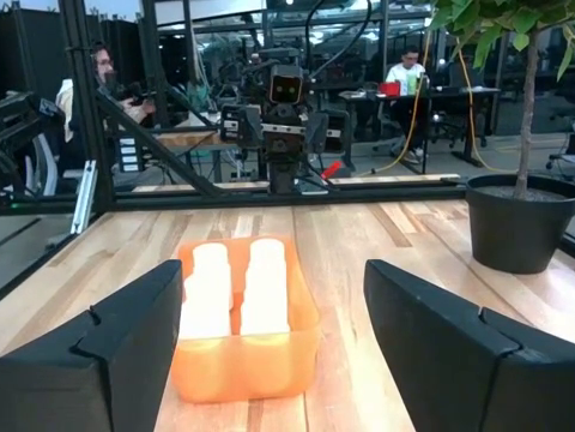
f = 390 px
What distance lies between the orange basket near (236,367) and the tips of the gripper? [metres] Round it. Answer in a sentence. That's about 0.20 m.
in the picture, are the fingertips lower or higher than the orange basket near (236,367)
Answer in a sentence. The fingertips are higher in the picture.
